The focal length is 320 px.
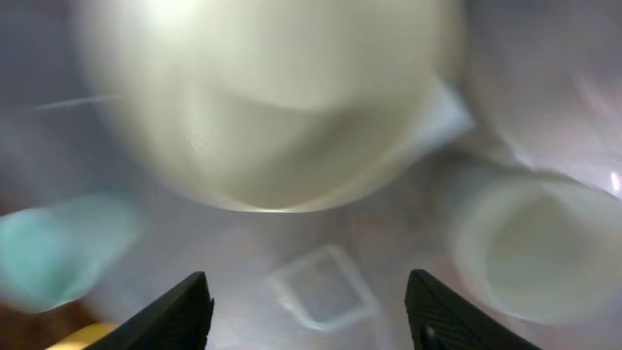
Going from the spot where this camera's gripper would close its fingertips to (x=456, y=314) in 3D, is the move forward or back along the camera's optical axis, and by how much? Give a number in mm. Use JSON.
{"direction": "back", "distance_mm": 29}

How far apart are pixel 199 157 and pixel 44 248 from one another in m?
0.184

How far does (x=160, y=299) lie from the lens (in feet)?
0.243

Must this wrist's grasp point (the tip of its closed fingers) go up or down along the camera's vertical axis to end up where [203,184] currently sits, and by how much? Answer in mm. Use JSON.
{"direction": "up", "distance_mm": 28}

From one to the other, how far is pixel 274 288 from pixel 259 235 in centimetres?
5.7

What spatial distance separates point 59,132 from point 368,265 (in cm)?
31.1

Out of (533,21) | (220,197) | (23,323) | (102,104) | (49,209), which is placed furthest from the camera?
(23,323)

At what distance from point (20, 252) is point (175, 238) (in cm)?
11.8

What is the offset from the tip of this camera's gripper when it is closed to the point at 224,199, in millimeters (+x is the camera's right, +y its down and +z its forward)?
(-54, -19, 103)

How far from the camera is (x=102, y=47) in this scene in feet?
0.866

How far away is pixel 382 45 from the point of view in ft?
0.666

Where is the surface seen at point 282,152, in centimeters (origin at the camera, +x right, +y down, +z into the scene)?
(-2.2, -1.7, 22.8)

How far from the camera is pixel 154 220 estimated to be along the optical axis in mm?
303

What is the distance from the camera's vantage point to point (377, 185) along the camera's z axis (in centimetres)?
27.0

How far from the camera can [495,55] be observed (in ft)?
0.767

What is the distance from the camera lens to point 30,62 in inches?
10.79

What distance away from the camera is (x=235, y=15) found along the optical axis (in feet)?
0.731

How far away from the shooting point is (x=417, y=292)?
0.088m

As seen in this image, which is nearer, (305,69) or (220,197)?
(220,197)

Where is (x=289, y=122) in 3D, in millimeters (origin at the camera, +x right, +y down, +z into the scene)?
(-17, -40, 235)

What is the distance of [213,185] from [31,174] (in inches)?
9.09

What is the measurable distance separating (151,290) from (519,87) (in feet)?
1.264

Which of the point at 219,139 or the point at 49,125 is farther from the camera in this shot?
the point at 49,125

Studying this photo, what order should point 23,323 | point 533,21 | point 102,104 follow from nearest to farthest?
point 533,21 < point 102,104 < point 23,323

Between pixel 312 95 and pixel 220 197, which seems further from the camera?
pixel 312 95

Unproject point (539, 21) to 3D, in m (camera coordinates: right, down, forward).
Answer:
(0.164, -0.111, 0.225)

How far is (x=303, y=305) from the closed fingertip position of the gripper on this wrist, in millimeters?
235
